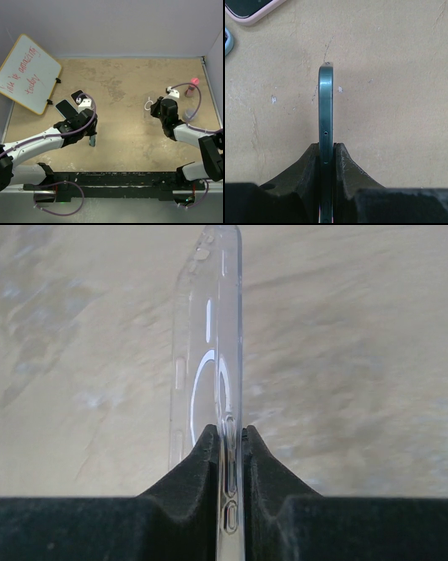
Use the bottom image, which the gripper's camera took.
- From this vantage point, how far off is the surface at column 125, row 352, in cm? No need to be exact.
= 25
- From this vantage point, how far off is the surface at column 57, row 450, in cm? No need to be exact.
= 26
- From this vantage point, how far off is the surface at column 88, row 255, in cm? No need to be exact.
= 28
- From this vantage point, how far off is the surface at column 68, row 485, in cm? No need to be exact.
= 25
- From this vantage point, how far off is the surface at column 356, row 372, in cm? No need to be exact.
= 19
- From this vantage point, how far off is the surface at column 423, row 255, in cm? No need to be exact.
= 19
